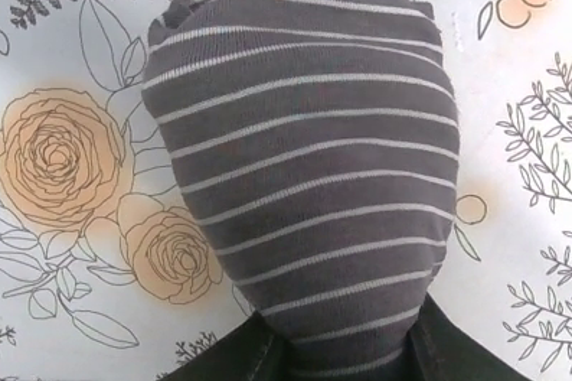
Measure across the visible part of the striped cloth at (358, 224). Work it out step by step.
True span ~ 4.8 cm
Endpoints: (223, 265), (453, 196)
Span in pixels = sqrt((453 - 223)**2 + (265 - 196)**2) = 240 px
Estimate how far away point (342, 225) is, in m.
0.100
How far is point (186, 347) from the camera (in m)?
0.160
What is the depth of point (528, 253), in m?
0.151
